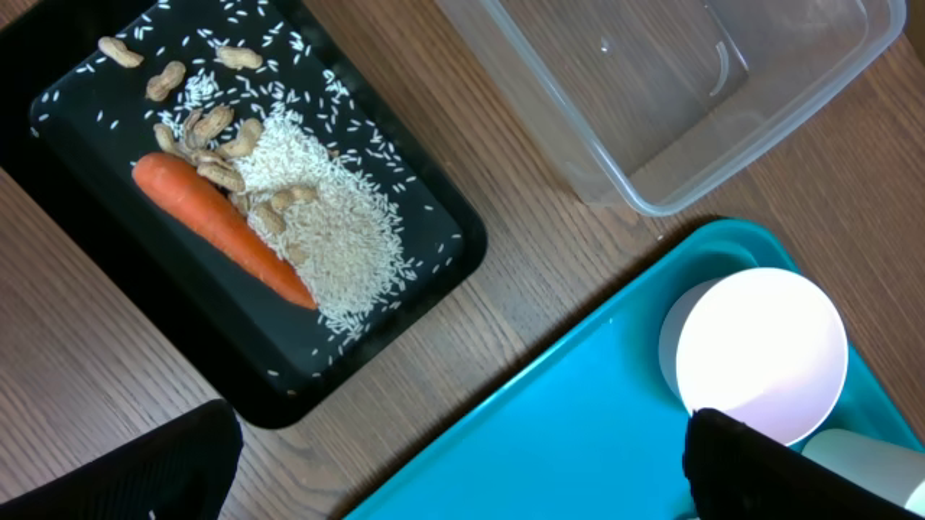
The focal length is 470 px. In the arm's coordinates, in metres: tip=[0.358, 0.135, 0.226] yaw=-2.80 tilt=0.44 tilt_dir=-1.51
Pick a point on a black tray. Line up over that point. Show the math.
Black tray: at (218, 325)
Where the gripper would land: (419, 299)
Error right in the image ~ -0.132 m
Error up in the image ~ -0.018 m
Image right, in the arm's axes = (cos(yaw), sin(yaw)) = (cos(-2.80), sin(-2.80)) = (-0.942, -0.335)
Image up, in the arm's axes = (-sin(yaw), cos(yaw)) = (0.335, -0.942)
Move = error right * image right + error up * image up = -0.132 * (-0.942, -0.335) + (-0.018) * (0.335, -0.942) = (0.118, 0.061) m
New position = tip + move = (0.358, 0.135) + (0.118, 0.061) = (0.476, 0.196) m
Length of the move = sqrt(0.118**2 + 0.061**2) = 0.133 m
Lined up to begin with (within 0.02 m)? 0.133 >= 0.02, so no
